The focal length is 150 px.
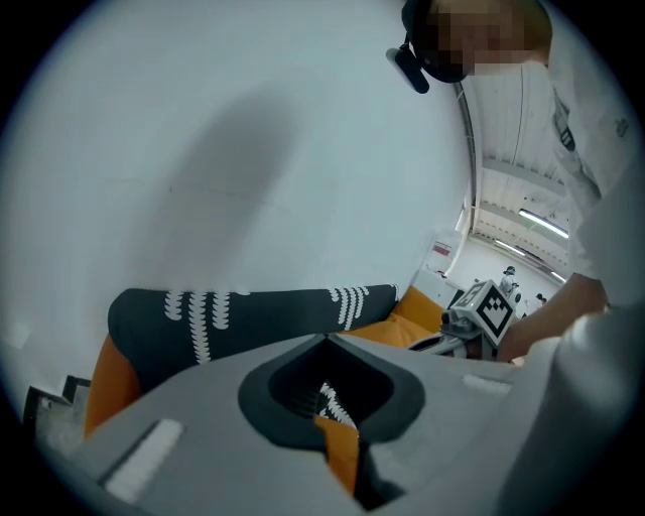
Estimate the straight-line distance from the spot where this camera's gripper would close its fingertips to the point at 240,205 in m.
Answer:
0.399

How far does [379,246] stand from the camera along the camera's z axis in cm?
83.6

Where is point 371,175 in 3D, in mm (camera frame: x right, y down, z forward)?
(207, -358, 596)

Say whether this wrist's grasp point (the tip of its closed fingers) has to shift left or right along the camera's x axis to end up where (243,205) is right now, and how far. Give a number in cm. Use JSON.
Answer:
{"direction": "left", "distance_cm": 22.6}

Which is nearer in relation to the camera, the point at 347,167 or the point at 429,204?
the point at 347,167

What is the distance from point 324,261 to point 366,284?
0.414 metres

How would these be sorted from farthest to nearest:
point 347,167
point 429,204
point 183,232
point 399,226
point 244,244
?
1. point 429,204
2. point 399,226
3. point 347,167
4. point 244,244
5. point 183,232

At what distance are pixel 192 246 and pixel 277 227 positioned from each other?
24.8 cm

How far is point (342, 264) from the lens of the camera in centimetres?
70.3

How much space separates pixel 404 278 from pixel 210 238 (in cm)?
144.9

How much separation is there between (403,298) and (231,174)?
1239mm

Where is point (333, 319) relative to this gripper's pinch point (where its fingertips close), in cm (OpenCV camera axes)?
(3.6, 23.9, 57.4)

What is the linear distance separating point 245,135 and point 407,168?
32.59 inches

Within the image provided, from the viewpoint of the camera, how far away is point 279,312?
1.670ft

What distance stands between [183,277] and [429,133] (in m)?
1.512

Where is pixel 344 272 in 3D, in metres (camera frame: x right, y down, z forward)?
(0.100, 0.072, 0.736)

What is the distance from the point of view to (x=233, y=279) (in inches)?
16.95

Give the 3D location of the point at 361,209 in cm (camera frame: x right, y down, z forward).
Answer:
(16.5, -21.5, 63.7)

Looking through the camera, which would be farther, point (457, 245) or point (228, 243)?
point (457, 245)

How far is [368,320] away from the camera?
2.937 feet

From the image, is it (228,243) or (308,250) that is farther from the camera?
(308,250)

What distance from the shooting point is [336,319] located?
69.8cm

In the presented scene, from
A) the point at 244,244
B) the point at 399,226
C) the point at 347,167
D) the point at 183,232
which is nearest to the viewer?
the point at 183,232

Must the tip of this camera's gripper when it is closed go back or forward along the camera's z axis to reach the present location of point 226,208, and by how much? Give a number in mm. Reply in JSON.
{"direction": "forward", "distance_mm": 239}

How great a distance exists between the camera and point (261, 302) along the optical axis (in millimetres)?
472

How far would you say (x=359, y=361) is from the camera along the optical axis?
7.4cm

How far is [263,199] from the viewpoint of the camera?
398mm
